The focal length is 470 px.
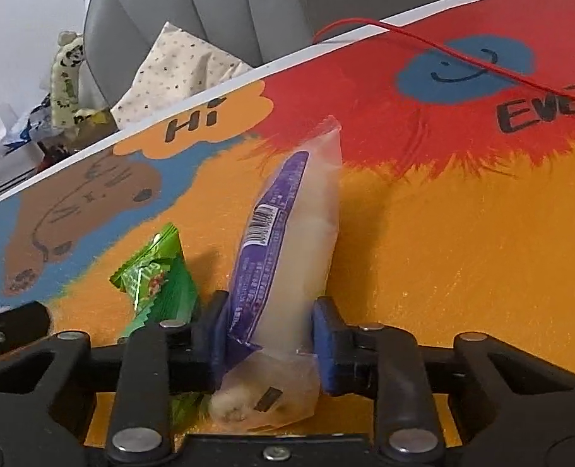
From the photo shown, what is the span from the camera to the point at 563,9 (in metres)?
0.292

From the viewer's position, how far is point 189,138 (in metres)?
0.365

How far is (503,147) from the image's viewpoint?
217mm

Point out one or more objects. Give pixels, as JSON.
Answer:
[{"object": "green packet", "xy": [159, 277]}, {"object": "red wire", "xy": [546, 88]}]

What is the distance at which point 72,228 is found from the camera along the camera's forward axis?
1.101 feet

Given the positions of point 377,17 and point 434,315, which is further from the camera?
point 377,17

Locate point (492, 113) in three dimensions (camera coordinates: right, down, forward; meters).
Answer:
(0.114, -0.064, 0.238)

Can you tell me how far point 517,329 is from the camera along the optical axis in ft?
0.492

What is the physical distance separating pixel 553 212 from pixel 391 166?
91 mm

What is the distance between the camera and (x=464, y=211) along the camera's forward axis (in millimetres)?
200

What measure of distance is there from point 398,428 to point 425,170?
0.184 meters

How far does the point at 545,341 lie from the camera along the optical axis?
0.142 m

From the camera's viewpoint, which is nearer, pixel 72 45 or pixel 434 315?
pixel 434 315

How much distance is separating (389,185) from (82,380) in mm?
181

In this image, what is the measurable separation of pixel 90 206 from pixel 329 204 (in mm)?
250

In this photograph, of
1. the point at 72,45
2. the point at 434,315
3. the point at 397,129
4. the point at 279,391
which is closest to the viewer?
the point at 279,391

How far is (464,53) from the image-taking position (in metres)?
0.298

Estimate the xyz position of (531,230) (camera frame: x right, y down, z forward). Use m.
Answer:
(0.100, 0.000, 0.176)
